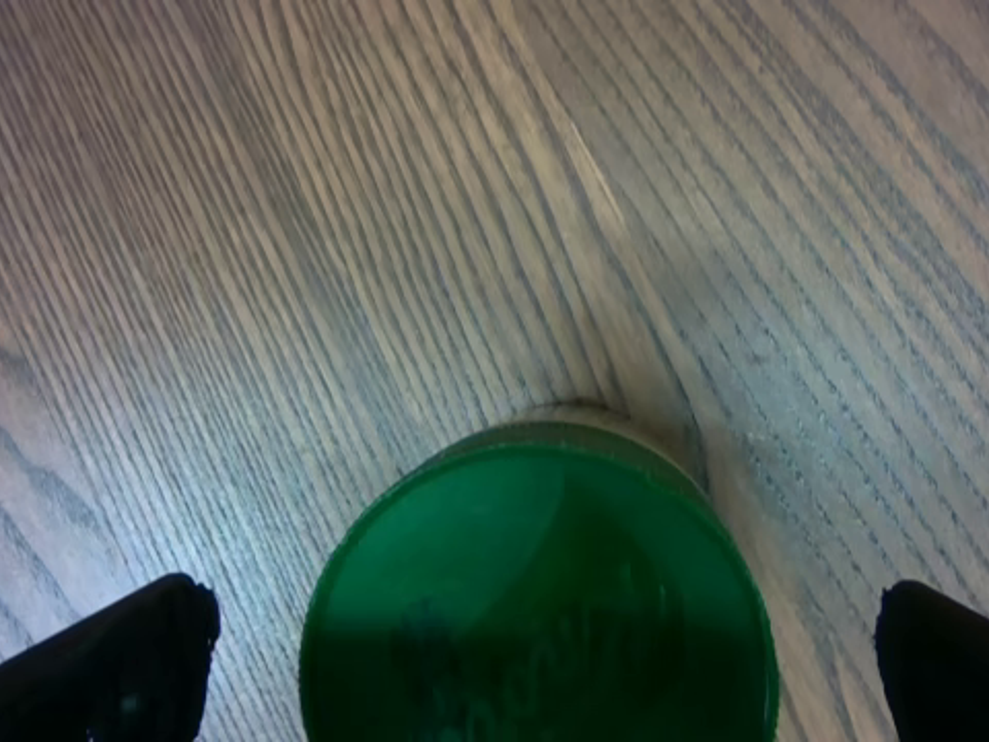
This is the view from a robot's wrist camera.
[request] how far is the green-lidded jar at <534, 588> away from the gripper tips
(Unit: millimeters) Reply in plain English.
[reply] Measured at the fingertips, my distance to the green-lidded jar at <534, 588> is 9 millimeters.
